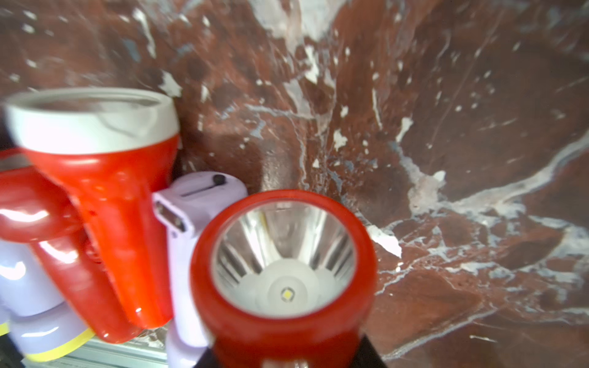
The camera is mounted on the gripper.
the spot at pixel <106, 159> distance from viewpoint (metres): 0.07
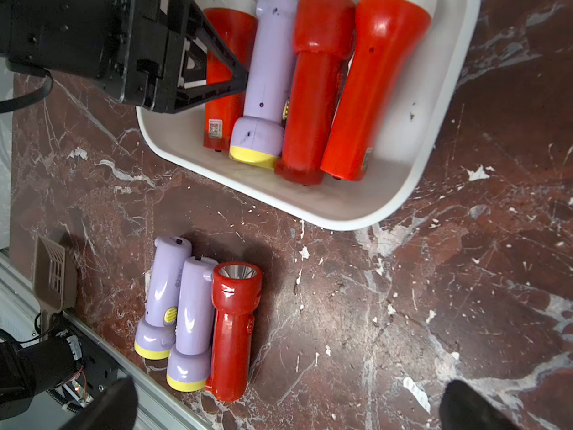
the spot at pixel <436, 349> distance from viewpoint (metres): 0.23
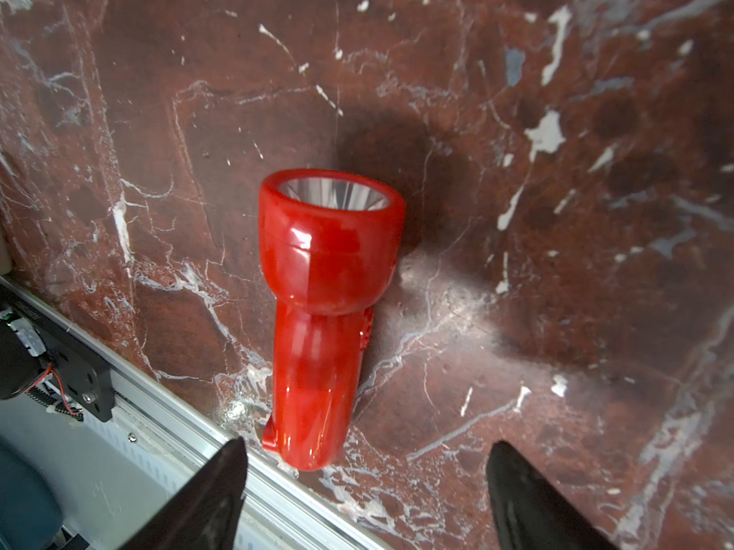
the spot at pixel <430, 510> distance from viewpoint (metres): 0.16
